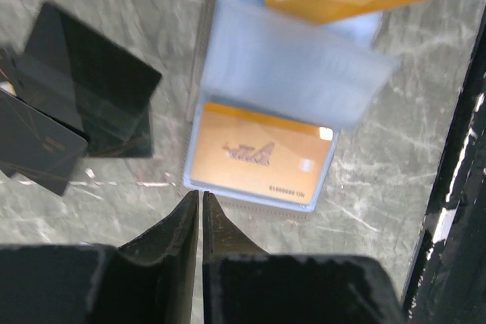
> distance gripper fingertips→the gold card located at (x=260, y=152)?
around 65 millimeters
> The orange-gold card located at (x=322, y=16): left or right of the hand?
right
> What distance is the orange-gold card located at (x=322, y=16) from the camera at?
around 165 millimeters
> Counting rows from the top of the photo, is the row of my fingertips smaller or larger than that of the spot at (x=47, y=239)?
smaller
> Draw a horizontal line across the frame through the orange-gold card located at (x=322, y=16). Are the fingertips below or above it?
below
